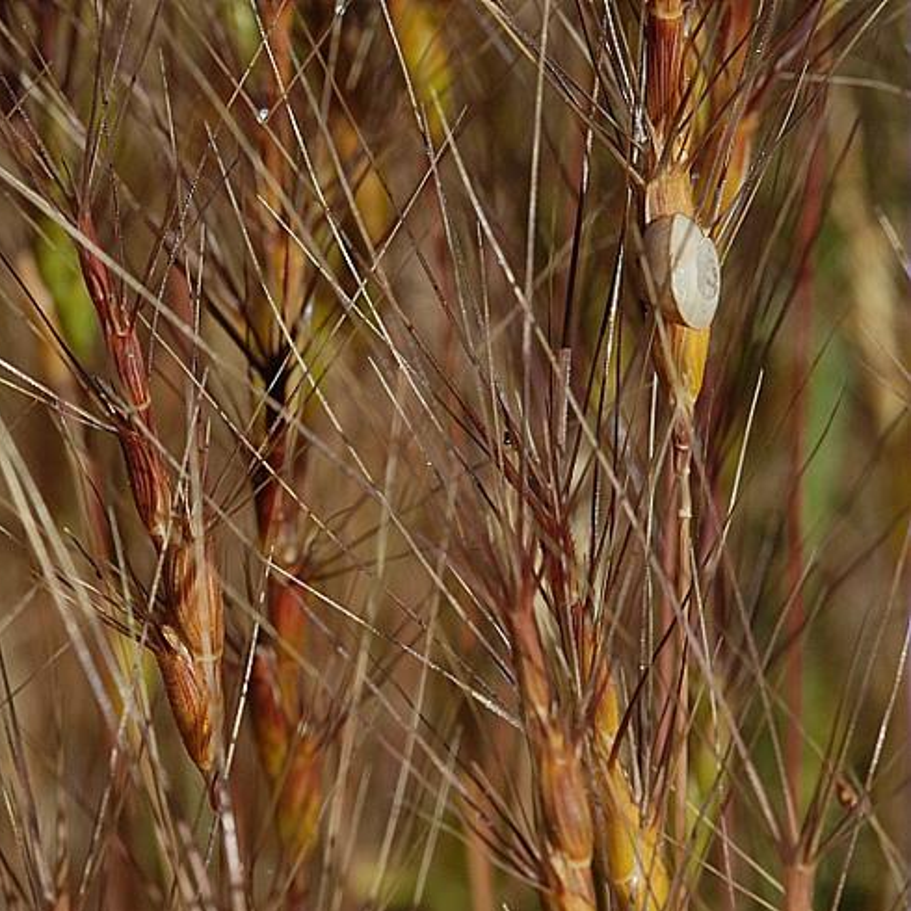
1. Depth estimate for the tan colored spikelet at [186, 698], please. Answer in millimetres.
That's 194 millimeters.
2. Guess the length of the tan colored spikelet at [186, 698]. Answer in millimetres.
11 millimeters.
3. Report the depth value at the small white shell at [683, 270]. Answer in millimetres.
Its depth is about 180 millimeters.
